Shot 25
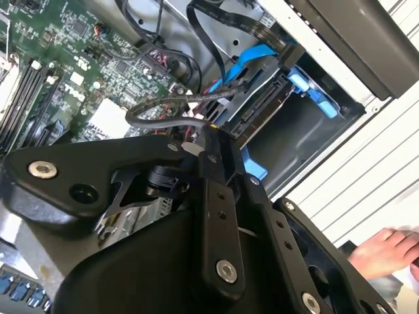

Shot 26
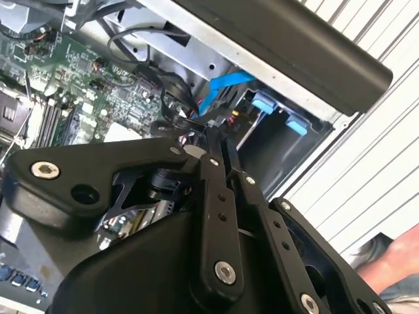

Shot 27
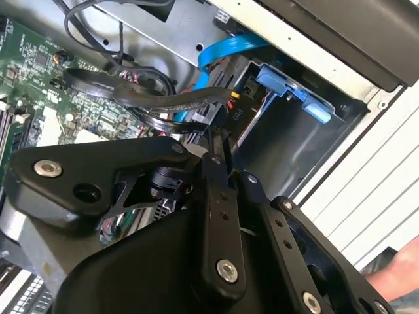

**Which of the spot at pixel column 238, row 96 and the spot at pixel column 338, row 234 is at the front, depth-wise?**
The spot at pixel column 238, row 96

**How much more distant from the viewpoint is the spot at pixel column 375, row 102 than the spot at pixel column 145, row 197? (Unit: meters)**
0.027 m

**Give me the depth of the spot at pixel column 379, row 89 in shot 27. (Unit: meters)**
0.132 m

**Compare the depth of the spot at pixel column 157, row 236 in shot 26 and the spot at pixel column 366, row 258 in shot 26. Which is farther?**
The spot at pixel column 366, row 258 in shot 26

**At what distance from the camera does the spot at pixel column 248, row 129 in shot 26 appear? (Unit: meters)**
0.211 m

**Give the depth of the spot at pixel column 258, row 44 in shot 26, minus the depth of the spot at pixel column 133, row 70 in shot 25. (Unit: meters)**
-0.152 m

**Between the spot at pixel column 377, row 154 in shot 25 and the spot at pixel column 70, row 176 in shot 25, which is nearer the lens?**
The spot at pixel column 70, row 176 in shot 25

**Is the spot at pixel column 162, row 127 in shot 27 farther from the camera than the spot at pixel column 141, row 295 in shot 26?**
Yes

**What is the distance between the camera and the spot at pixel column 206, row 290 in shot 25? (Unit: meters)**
0.062 m

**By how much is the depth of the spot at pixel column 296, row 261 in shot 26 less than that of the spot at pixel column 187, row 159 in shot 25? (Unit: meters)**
0.034 m

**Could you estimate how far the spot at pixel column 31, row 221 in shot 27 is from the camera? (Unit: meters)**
0.067 m

